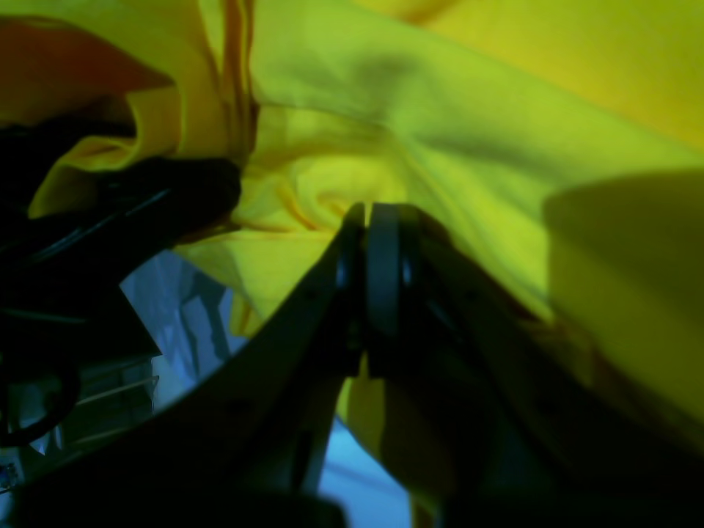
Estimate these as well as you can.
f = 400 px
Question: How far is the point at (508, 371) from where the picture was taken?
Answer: Approximately 0.062 m

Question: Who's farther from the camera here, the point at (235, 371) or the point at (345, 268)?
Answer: The point at (345, 268)

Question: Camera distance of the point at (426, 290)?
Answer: Approximately 0.085 m

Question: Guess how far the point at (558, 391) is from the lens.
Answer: Approximately 0.058 m

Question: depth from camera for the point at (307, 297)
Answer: Approximately 0.082 m

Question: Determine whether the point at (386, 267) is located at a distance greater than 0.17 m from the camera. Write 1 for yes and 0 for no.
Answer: 0

